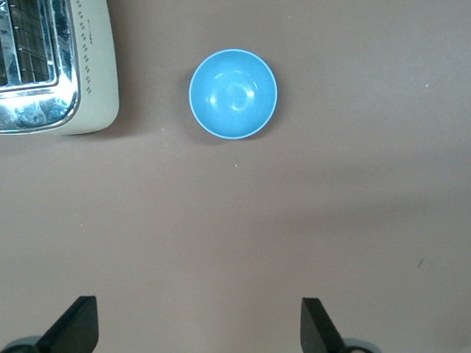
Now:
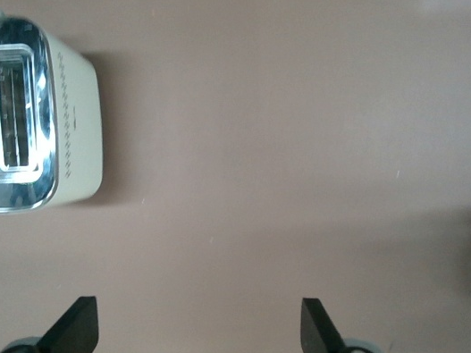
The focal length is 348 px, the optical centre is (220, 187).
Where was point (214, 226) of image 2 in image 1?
[237, 153]
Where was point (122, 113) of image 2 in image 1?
[135, 36]
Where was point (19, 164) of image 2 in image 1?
[35, 81]
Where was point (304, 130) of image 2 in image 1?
[328, 47]
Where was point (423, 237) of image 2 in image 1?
[450, 154]
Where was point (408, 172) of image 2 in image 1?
[436, 88]
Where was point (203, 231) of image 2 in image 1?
[226, 159]
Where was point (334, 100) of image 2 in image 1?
[359, 13]
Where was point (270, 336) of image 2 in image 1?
[297, 262]
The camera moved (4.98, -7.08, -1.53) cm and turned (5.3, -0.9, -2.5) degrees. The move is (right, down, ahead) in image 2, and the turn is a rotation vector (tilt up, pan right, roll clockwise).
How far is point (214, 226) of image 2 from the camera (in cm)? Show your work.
Same point in image 1: (237, 153)
Lens distortion: small
Corrected for the turn = (237, 153) rotated by (-5.3, 0.9, 2.5) degrees = (243, 186)
Disparity in y = 186 - 226 = -40 px
Pixels from centre = 186 - 187 = -1 px
Depth = (focal length · move down - pixels from centre · move ahead) / disparity = (348 · (-7.08) - (-1) · (-1.53)) / (-40) = (-2463.84 - 1.53) / (-40) = -2465.37 / (-40) = 61.6 cm
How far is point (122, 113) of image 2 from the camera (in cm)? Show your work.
Same point in image 1: (135, 36)
Lens distortion: small
Corrected for the turn = (135, 36) rotated by (-5.3, 0.9, 2.5) degrees = (149, 70)
Disparity in y = 70 - 113 = -43 px
Pixels from centre = 70 - 187 = -117 px
Depth = (focal length · move down - pixels from centre · move ahead) / disparity = (348 · (-7.08) - (-117) · (-1.53)) / (-43) = (-2463.84 - 179.01) / (-43) = -2642.85 / (-43) = 61.5 cm
